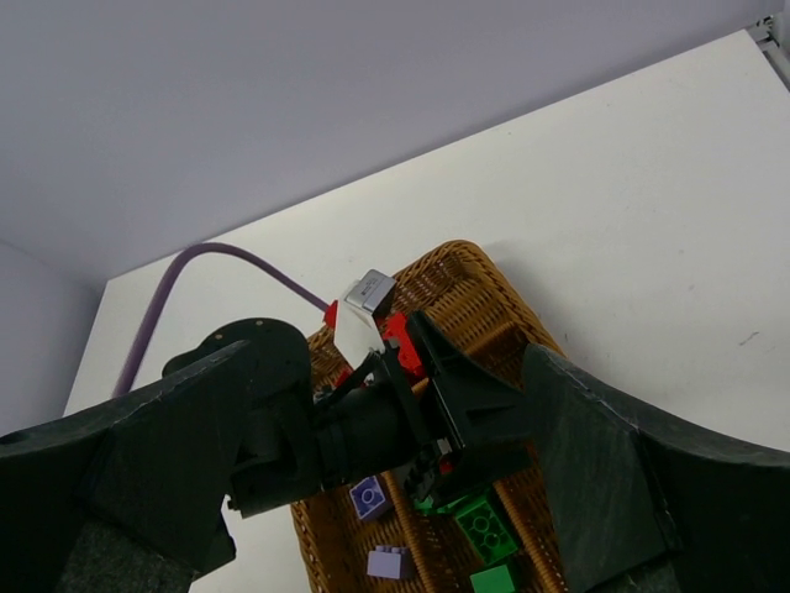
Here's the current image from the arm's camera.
estimated depth of the green lego seen at (478, 518) (centimetres): 40.6
the green lego seen at (478, 518) width (real) (centimetres): 3.1
the green lego seen at (478, 518) measured length (centimetres): 5.1
